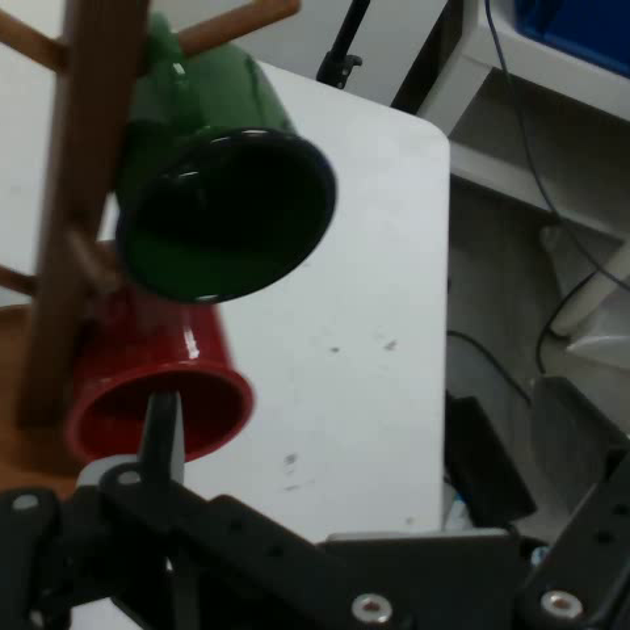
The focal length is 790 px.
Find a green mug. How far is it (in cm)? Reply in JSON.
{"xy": [227, 197], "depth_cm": 37.2}
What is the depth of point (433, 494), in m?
0.53
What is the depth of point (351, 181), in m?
0.70
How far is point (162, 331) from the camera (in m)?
0.39
